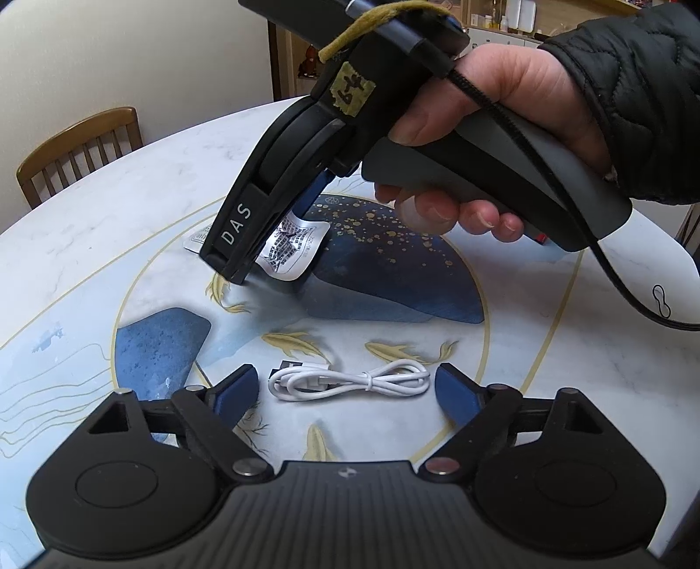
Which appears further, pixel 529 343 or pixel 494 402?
pixel 529 343

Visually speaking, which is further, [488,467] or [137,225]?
[137,225]

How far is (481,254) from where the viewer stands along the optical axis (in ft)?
0.76

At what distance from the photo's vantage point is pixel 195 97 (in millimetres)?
953

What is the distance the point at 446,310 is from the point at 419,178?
88 mm

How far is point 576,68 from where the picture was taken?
0.08 meters

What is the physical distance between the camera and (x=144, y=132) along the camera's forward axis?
0.88 m

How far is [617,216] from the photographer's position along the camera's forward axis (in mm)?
104

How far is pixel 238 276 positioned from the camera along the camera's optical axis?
14.0 centimetres

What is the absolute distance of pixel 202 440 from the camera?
2.64 inches

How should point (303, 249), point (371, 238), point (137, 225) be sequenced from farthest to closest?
1. point (137, 225)
2. point (371, 238)
3. point (303, 249)

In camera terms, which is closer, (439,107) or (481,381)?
(439,107)

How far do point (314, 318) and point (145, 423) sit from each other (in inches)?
4.99

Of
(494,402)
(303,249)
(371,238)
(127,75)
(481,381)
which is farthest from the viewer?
(127,75)

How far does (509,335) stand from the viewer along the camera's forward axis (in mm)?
180

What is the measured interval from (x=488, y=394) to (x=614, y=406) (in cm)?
12.3

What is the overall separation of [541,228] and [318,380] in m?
0.13

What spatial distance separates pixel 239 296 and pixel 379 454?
12.8 cm

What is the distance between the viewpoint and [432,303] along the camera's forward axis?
19.9 cm

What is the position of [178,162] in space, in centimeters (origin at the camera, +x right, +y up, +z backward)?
(-22.0, 16.9, -36.6)

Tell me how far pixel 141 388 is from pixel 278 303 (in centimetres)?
9.9

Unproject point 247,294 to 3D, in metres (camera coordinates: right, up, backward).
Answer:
(-0.064, -0.002, -0.205)

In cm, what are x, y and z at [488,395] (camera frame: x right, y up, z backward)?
(5.0, -3.6, -10.2)
